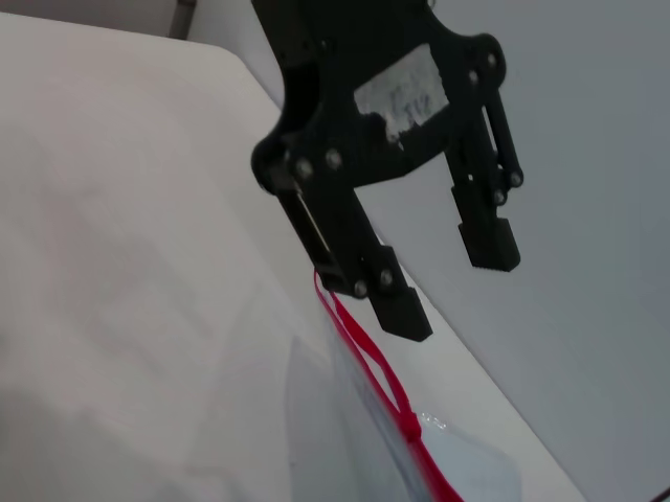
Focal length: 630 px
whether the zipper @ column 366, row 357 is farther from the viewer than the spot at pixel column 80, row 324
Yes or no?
yes

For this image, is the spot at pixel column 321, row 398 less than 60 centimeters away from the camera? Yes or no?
yes

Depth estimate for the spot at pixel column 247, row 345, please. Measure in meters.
0.438

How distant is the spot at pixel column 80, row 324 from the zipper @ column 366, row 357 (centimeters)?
20.2

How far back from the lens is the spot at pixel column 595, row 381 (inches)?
18.5

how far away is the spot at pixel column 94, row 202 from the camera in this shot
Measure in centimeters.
47.7

